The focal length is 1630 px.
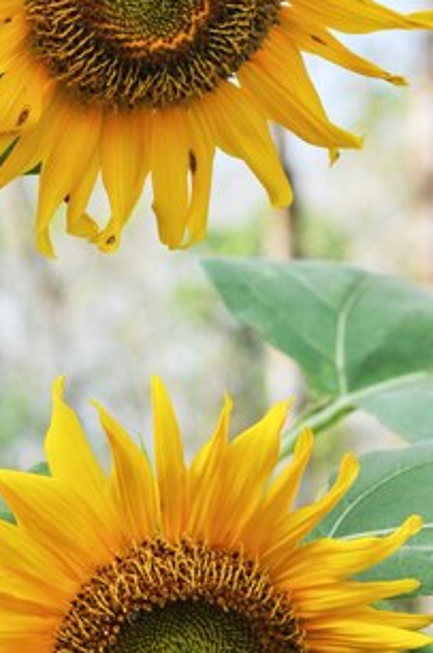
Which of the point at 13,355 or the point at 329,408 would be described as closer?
the point at 329,408

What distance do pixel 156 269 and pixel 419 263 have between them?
17.5 feet

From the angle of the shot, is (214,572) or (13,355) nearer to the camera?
(214,572)

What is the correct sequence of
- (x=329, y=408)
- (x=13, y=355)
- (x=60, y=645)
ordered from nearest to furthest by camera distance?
(x=60, y=645)
(x=329, y=408)
(x=13, y=355)

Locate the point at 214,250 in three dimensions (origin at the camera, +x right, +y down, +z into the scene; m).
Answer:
(-0.01, -0.34, 7.26)

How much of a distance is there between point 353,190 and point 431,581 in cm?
876

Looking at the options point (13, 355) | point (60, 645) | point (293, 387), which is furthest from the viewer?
point (13, 355)

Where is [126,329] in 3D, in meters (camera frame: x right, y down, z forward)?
(-0.51, 0.02, 9.22)

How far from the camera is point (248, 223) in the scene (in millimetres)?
7726

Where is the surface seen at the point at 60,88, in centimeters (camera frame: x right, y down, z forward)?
(-6, -9, 63)

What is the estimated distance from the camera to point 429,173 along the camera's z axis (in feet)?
13.0

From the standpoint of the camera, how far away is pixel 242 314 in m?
0.88

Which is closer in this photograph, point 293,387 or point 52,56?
point 52,56

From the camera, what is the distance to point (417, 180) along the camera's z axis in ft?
13.4

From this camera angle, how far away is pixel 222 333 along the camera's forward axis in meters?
8.20

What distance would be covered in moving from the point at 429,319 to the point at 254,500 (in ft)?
1.19

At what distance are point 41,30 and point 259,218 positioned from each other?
694 cm

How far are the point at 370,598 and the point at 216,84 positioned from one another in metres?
0.22

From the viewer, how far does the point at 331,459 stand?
7012mm

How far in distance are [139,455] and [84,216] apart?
0.44 ft

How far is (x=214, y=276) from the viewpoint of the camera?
0.91m

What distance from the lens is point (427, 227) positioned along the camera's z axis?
3854 millimetres

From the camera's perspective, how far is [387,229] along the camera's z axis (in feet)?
29.4
